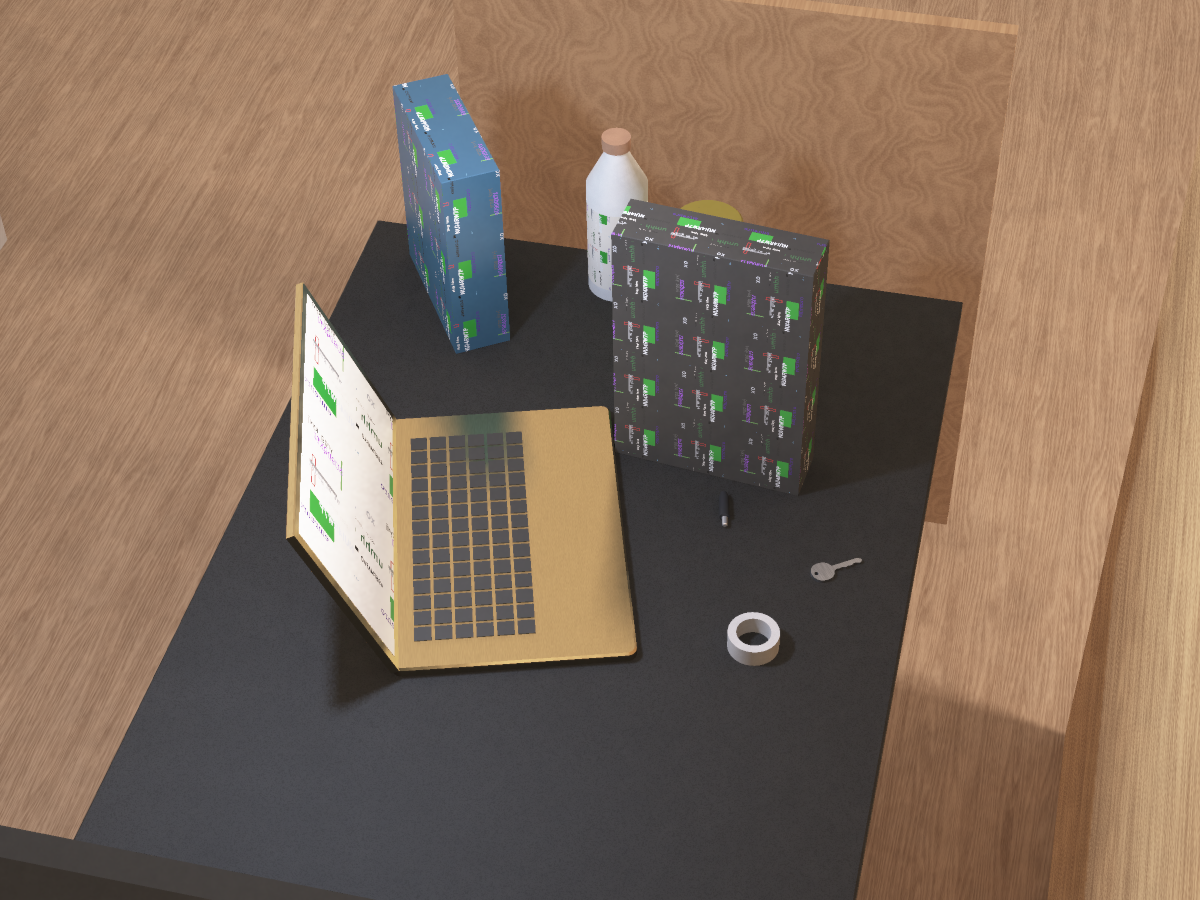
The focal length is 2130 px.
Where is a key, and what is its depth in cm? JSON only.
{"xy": [829, 571], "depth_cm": 200.9}
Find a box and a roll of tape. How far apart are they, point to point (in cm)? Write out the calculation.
Box: at (453, 212), depth ~ 210.7 cm
Roll of tape: at (756, 626), depth ~ 195.7 cm
Offset across the image ~ 49.0 cm
Depth offset = 210.7 - 195.7 = 15.0 cm
Distance = sqrt(offset across the image**2 + depth offset**2) = sqrt(49.0**2 + 15.0**2) = 51.2 cm
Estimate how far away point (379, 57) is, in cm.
386.5
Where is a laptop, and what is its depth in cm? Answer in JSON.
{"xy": [455, 522], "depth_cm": 204.9}
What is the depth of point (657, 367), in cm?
202.8
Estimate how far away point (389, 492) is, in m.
2.058
